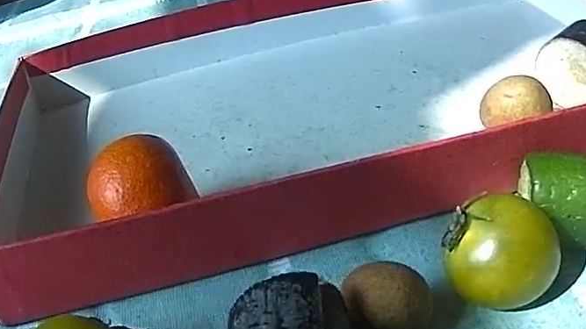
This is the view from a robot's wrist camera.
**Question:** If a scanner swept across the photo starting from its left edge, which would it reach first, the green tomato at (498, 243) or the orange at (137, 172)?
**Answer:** the orange

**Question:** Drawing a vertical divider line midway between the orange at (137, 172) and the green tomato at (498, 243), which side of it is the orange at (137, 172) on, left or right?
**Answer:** left

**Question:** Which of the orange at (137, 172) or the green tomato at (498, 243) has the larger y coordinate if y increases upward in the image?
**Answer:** the orange

